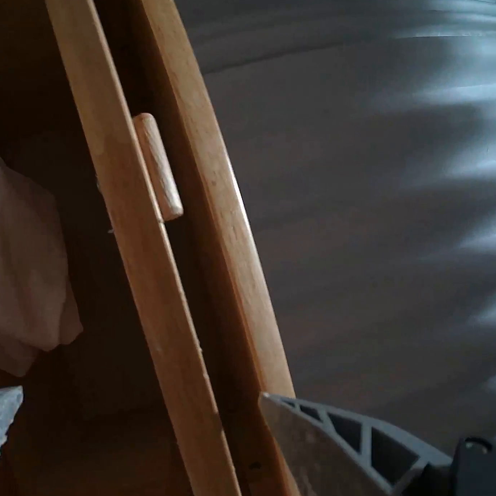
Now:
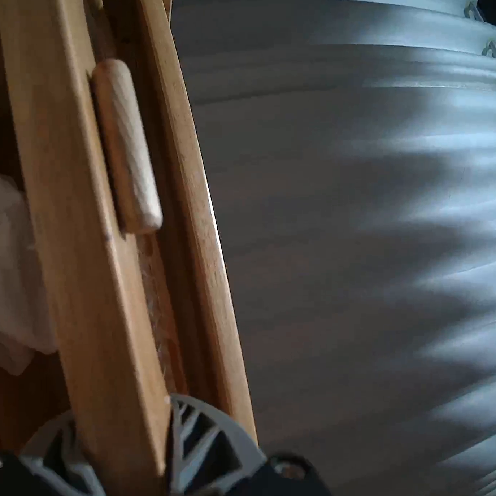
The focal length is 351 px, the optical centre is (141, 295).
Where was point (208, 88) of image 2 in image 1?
[219, 55]
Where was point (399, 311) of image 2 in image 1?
[446, 276]
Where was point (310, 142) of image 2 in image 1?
[335, 101]
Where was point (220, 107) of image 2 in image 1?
[234, 74]
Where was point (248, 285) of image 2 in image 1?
[282, 261]
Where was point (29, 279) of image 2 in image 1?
[15, 264]
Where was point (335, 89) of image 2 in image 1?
[354, 44]
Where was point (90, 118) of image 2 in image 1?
moved
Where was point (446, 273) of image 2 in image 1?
[491, 232]
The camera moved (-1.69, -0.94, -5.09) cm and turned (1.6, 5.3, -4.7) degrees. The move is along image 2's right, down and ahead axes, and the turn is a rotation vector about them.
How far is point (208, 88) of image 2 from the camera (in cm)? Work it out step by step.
Same point in image 1: (219, 55)
Lens distortion: too large to triangulate
Estimated depth ≈ 101.4 cm
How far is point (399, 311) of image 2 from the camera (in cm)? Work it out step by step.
Same point in image 1: (446, 276)
Lens distortion: too large to triangulate
Estimated depth ≈ 106.8 cm
